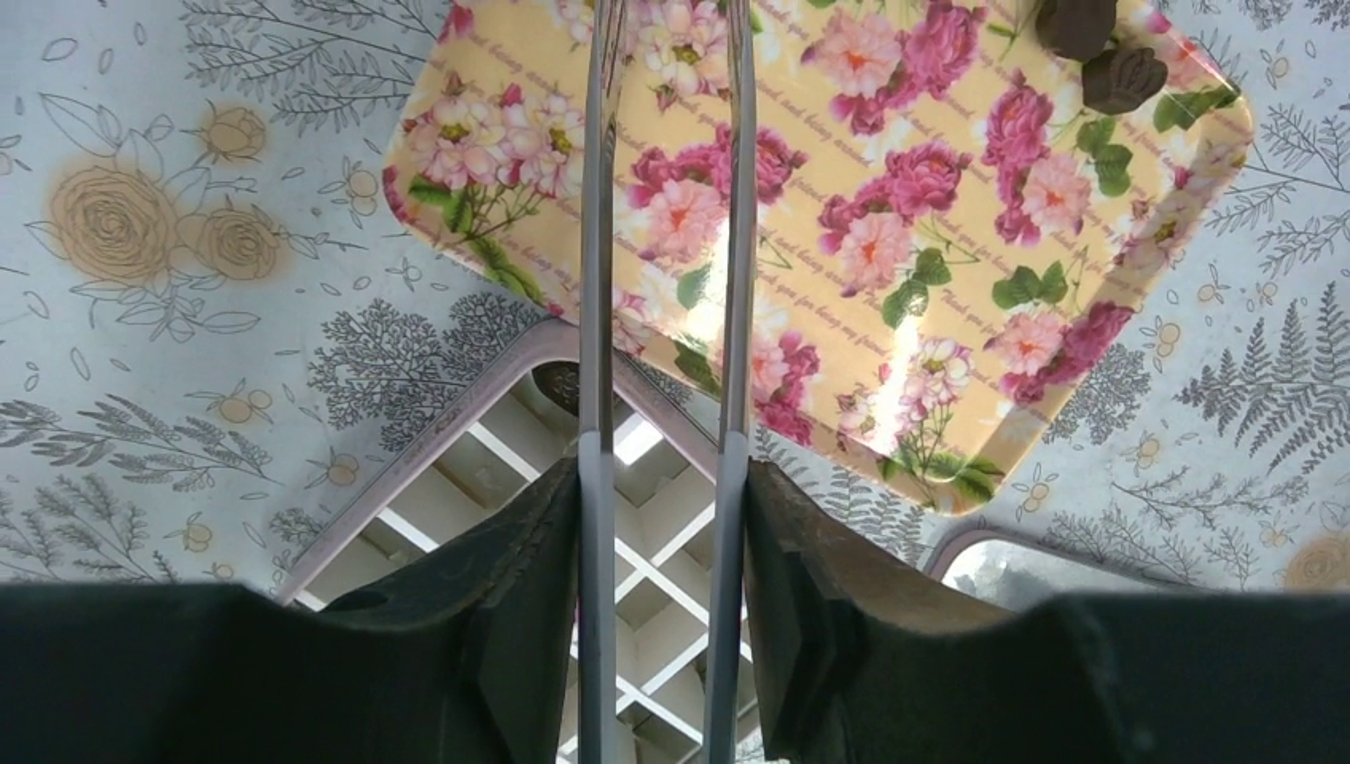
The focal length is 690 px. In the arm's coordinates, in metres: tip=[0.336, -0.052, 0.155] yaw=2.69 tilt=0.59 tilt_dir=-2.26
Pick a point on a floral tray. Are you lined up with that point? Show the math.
Floral tray: at (981, 214)
Going straight down, the gripper lands at: (621, 341)
Gap right in the picture: about 0.153 m
Gap up in the picture: about 0.049 m
Picture right, in the arm's axes = (cos(yaw), sin(yaw)) = (cos(2.69), sin(2.69)) = (-0.900, 0.436)
Picture up, in the arm's axes = (-sin(yaw), cos(yaw)) = (-0.436, -0.900)
Move = gap right * picture right + gap up * picture up = 0.153 * (-0.900, 0.436) + 0.049 * (-0.436, -0.900) = (-0.159, 0.023) m
Target = tip + move = (0.336, -0.052) + (-0.159, 0.023) = (0.177, -0.029) m
Distance to move = sqrt((-0.159)^2 + 0.023^2) = 0.161 m
Lined up (within 0.02 m)? 0.161 >= 0.02, so no
